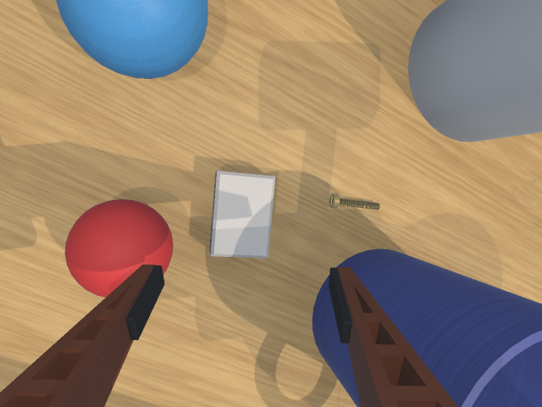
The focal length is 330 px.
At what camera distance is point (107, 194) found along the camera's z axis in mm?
162

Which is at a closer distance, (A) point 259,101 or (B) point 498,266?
(A) point 259,101

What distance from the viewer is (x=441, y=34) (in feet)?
0.54

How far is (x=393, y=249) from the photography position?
0.20 meters

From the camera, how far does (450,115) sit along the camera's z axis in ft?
0.59

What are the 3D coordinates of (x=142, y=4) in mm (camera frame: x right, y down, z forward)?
(-43, -67, 111)

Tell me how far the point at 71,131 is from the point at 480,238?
24.1 centimetres

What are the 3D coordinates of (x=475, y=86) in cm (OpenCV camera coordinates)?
(9.5, -5.4, 15.3)

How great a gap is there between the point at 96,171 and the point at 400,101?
0.556 ft

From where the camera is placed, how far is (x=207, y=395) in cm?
18.0

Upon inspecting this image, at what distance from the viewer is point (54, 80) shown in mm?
154

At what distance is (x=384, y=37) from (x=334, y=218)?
0.11 metres

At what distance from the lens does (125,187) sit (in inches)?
6.45

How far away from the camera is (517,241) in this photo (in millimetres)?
217

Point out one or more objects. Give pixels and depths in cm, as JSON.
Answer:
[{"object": "bolt", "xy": [349, 203], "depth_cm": 18.3}, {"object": "ball", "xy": [116, 244], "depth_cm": 12.5}, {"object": "block", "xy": [241, 214], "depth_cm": 15.7}, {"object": "mug", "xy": [445, 330], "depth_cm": 10.8}]

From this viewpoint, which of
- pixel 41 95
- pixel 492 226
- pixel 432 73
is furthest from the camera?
pixel 492 226

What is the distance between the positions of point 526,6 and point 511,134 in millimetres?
68
